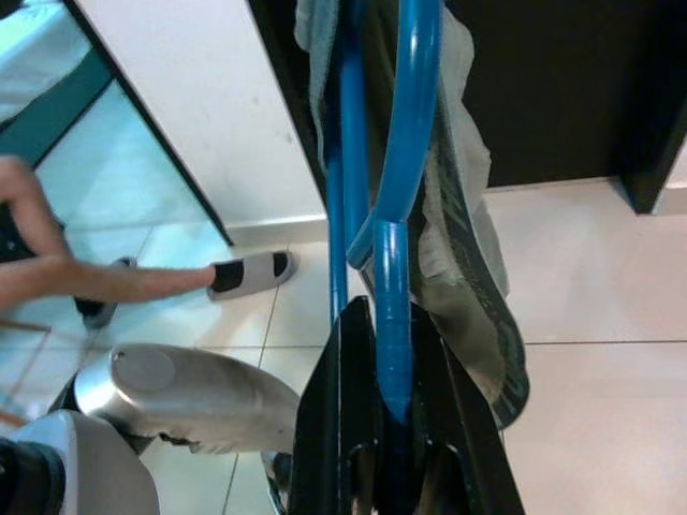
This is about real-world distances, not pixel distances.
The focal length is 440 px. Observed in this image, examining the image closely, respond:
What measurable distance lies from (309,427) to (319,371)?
12 millimetres

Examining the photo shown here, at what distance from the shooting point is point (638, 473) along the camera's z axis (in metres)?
0.748

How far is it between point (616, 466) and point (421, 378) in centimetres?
91.1

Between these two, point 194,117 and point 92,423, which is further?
point 194,117

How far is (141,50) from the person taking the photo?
88.5 cm

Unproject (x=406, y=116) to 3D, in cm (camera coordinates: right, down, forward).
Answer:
(1.0, -2.0, 6.7)

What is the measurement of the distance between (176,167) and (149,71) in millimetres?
258

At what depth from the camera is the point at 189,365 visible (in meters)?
0.405

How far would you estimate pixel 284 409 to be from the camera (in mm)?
496

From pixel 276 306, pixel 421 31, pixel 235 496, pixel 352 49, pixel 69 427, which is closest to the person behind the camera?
pixel 421 31

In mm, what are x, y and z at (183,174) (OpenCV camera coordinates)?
(-413, -188, 1122)

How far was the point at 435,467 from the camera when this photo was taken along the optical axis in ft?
0.211

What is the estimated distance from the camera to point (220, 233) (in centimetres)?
127.6

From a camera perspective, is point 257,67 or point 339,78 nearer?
point 339,78

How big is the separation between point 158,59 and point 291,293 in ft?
2.017

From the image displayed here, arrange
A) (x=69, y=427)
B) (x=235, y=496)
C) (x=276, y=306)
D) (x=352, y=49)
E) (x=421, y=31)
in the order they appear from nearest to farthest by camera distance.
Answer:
(x=421, y=31), (x=352, y=49), (x=69, y=427), (x=235, y=496), (x=276, y=306)

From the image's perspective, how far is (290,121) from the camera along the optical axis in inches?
37.68

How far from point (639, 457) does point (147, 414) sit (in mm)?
829

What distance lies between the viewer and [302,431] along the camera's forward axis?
0.067 m

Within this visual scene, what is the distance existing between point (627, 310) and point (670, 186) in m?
0.298

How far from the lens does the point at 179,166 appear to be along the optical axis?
3.619 feet

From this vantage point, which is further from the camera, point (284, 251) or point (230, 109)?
point (284, 251)

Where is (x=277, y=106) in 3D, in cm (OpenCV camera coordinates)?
(-14.1, -30.3, 93.6)
